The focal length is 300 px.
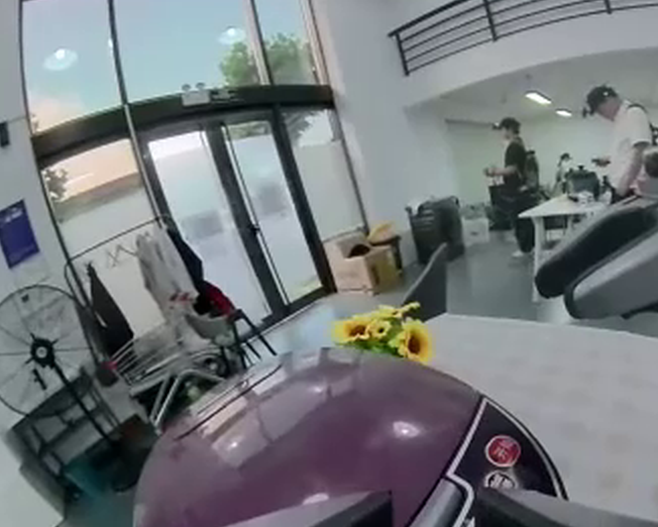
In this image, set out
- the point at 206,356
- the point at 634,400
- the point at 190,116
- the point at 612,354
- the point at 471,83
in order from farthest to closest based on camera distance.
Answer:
the point at 471,83, the point at 190,116, the point at 206,356, the point at 612,354, the point at 634,400

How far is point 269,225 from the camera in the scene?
3.902m

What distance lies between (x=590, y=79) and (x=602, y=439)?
5659mm

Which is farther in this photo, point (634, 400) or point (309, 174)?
point (309, 174)

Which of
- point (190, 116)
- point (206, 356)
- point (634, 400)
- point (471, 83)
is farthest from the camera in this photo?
point (471, 83)

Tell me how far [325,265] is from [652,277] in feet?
13.663

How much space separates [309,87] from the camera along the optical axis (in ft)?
13.803

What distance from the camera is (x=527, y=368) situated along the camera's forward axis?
18.10 inches

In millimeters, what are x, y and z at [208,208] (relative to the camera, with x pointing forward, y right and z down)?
(3488, -1296, -605)

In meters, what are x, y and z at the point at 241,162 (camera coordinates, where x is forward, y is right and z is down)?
(3.733, -1.029, -1.167)

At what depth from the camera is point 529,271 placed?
2856 millimetres

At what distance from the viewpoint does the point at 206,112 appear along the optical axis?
11.329ft

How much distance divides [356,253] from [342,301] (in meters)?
0.667

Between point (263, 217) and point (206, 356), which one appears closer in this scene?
point (206, 356)

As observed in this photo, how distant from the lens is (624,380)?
0.320 meters

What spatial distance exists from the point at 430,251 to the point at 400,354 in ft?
13.128

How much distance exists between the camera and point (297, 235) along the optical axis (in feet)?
13.485

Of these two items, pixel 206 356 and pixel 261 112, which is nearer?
pixel 206 356

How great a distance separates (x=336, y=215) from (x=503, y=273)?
2419 mm

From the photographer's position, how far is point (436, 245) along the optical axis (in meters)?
4.136

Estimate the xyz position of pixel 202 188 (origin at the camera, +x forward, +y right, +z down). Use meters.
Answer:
(3.462, -1.360, -0.818)

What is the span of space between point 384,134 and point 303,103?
4.161ft

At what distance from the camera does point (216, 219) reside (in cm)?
353.6
